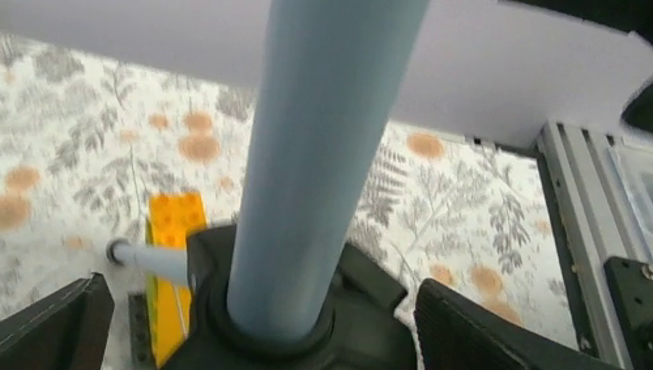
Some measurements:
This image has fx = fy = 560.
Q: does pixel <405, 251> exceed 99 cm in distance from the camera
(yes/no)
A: No.
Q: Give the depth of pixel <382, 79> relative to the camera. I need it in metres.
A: 0.072 m.
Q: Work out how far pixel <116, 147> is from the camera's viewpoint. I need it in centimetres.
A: 50.9 cm.
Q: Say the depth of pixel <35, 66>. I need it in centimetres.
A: 57.3 cm.
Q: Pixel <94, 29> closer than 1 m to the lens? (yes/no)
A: Yes.
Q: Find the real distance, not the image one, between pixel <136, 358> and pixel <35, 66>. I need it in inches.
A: 14.8 in.
